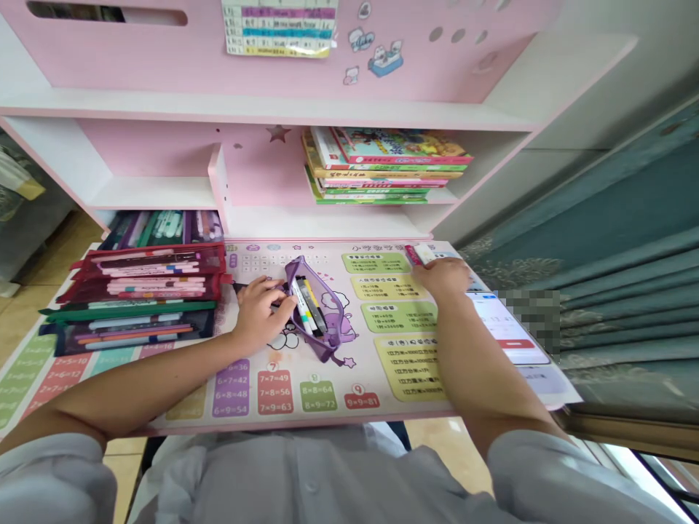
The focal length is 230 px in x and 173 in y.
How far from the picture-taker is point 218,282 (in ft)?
1.046

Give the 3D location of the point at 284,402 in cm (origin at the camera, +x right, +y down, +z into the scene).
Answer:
(-8.6, 25.1, 29.2)

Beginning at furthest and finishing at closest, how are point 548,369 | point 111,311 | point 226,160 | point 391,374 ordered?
point 548,369, point 226,160, point 391,374, point 111,311

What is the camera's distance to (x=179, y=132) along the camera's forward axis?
34.3cm

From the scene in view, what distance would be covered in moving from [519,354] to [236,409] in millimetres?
449

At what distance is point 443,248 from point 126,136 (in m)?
0.735

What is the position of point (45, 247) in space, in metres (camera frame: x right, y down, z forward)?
(-1.606, -0.111, 0.764)

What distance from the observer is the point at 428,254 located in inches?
23.04

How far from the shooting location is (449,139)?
1.510 feet

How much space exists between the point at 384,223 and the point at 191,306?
1.797ft

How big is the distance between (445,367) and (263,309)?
287 millimetres

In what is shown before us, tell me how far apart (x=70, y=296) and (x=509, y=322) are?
0.721 meters

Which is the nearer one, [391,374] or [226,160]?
[391,374]

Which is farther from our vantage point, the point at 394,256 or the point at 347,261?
the point at 394,256

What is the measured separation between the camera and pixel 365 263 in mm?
525

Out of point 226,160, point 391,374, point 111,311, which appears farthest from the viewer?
point 226,160

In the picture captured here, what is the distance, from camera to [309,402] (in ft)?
1.001

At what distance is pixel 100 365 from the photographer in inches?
8.75

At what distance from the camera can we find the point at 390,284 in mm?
502

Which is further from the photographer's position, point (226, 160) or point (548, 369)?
point (548, 369)

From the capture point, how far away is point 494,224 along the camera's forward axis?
1122 millimetres

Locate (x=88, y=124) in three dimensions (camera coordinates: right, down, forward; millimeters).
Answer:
(-451, -330, 274)

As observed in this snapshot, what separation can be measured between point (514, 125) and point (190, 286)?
584 mm
